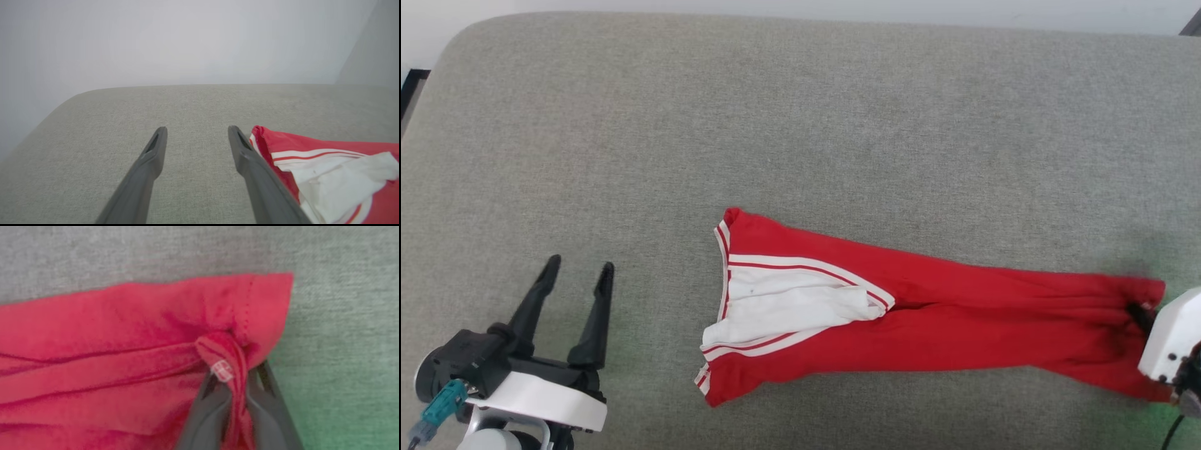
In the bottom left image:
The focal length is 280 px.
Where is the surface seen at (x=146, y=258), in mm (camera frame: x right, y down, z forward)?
(-19, -29, 101)

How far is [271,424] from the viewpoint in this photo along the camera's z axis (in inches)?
2.53

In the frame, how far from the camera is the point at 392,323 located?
0.08 metres

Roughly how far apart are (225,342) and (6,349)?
0.08 metres

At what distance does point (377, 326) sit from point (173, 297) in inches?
2.64

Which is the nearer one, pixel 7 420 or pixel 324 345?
pixel 324 345

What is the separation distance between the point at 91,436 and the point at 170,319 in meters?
0.05

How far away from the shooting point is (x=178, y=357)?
0.314 feet

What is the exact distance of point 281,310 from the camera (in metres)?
0.08

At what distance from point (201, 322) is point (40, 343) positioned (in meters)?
0.06

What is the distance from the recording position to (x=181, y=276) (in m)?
0.10

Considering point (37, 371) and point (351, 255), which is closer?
point (351, 255)

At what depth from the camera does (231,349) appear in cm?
8.3

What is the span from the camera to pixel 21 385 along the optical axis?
109mm

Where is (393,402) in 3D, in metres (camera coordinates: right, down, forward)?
(0.063, 0.021, 0.085)

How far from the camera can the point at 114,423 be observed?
10.2 cm

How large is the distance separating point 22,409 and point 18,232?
69 millimetres

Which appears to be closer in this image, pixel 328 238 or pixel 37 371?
pixel 328 238

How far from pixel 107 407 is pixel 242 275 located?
0.07m

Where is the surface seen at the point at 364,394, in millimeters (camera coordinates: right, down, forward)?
(54, 19, 87)

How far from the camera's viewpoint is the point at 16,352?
11.0 cm
